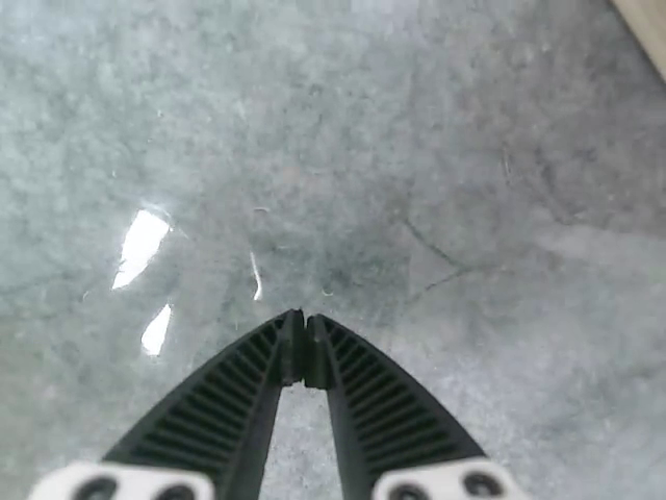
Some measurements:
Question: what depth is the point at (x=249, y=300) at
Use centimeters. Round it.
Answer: That's 14 cm.

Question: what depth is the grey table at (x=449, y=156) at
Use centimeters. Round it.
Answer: That's 13 cm.

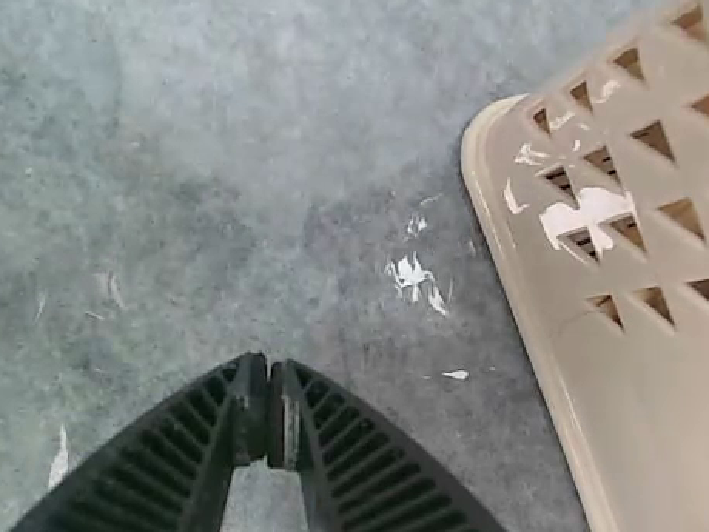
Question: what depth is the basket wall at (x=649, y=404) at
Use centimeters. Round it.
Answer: That's 16 cm.

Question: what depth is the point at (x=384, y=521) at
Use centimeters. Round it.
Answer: That's 9 cm.

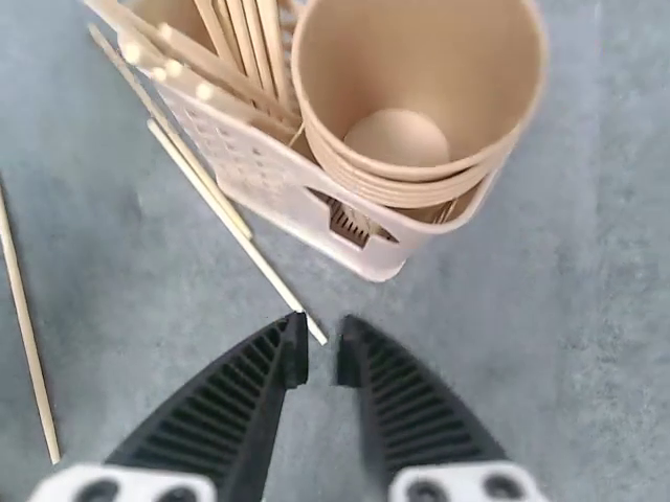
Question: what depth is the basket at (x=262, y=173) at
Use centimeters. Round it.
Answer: That's 23 cm.

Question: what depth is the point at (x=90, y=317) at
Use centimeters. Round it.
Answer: That's 31 cm.

